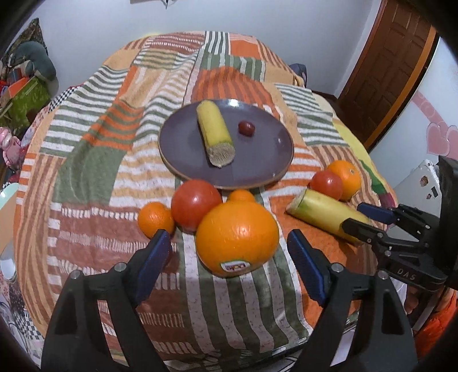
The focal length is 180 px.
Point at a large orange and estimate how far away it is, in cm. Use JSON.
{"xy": [237, 237], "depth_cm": 11.1}
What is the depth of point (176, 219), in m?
0.154
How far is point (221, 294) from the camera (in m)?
0.126
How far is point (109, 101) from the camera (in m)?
0.279
